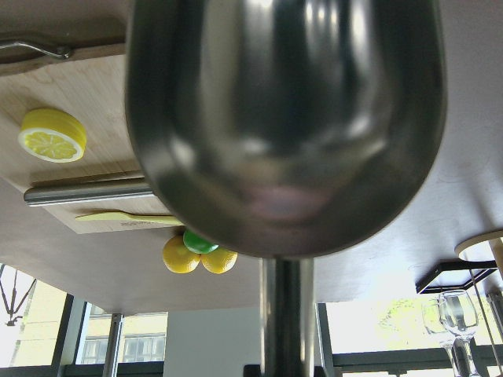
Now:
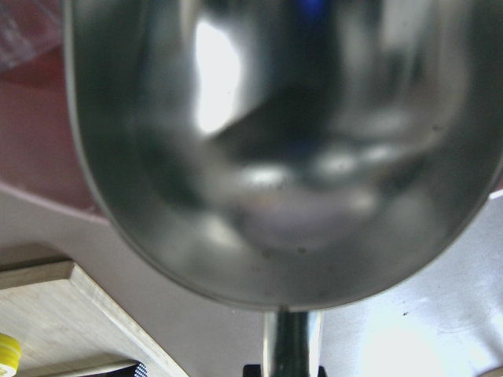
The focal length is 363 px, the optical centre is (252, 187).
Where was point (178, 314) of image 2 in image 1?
hidden
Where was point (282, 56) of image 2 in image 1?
moved
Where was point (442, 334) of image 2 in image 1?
[439, 182]
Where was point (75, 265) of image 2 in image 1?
hidden
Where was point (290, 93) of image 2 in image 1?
moved
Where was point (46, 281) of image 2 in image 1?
[120, 54]
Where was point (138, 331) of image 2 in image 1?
hidden
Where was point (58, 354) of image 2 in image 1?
[114, 150]
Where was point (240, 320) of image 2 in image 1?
hidden
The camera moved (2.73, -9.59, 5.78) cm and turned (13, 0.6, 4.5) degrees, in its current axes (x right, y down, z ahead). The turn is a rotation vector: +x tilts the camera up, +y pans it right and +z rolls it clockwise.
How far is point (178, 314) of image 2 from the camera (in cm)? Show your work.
Match in image 1: hidden, so can't triangulate
Estimated depth ≈ 34.5 cm
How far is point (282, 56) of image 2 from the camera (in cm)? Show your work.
Match in image 1: it moved, so can't triangulate
Estimated depth ≈ 8.1 cm
